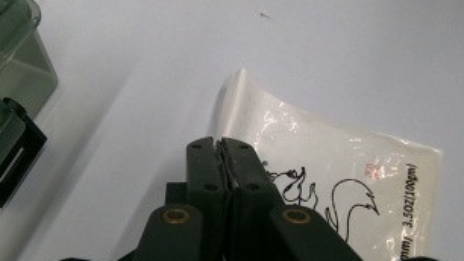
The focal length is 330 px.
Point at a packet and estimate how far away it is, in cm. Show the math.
Location: (357, 173)
Endpoints: (217, 131), (429, 218)
Size in the image = √((429 - 217)² + (218 - 131)²) = 229 px
Real size ≈ 8.5 cm
Depth = focal length × real size / size in the image = 330 × 8.5 / 229 = 12.2 cm
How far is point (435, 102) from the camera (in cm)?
14.0
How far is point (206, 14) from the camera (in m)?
0.14
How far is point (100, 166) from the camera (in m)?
0.11
